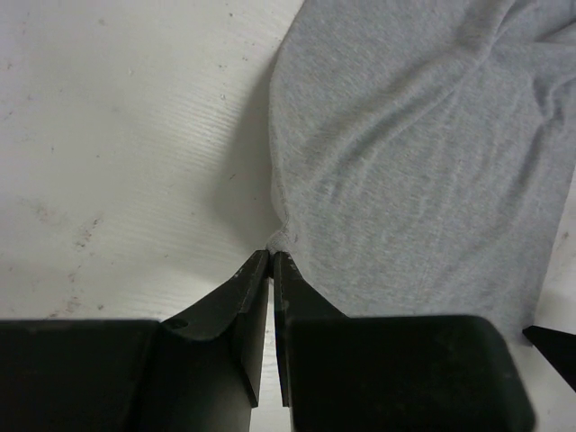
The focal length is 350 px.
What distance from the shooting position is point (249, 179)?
0.212 m

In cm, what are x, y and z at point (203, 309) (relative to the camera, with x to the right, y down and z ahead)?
(-1.9, 2.1, 8.5)

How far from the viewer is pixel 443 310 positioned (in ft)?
0.984

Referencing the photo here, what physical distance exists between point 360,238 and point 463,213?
0.361ft

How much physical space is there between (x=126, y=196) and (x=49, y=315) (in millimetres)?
70

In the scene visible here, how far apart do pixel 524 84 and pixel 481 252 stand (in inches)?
6.11

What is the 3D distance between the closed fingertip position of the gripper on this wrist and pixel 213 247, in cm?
6.8

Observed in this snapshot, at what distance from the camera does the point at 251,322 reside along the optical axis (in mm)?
97

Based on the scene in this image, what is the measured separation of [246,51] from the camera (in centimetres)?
20.2

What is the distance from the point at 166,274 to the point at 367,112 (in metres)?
0.167

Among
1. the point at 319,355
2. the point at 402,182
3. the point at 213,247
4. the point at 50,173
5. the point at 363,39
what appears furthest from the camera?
the point at 402,182

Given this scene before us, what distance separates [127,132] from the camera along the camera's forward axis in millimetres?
180

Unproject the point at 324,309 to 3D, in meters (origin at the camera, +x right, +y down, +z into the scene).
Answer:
(0.010, 0.021, 0.085)

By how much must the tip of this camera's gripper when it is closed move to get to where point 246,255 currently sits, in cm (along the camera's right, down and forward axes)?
(-1.7, 0.4, 6.7)

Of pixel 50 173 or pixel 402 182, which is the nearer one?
pixel 50 173

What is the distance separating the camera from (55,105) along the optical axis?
16.5cm

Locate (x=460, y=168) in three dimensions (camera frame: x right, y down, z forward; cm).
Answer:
(14.8, -4.3, 28.8)

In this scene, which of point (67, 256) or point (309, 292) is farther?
point (67, 256)

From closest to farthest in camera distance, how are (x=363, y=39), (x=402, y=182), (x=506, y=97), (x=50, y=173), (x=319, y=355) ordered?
(x=319, y=355)
(x=50, y=173)
(x=363, y=39)
(x=402, y=182)
(x=506, y=97)

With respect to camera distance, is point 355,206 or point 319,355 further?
point 355,206

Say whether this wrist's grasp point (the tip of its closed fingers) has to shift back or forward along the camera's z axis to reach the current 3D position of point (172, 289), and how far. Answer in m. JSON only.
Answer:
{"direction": "forward", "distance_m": 0.050}

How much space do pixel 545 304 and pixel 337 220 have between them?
0.292 m

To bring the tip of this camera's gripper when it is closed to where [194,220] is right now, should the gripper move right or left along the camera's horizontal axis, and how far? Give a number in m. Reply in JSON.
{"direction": "left", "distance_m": 0.045}

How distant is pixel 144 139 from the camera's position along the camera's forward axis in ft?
0.604

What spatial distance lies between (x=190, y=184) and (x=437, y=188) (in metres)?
0.194

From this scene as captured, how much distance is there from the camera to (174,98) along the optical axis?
0.188 m

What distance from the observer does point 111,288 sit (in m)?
0.186
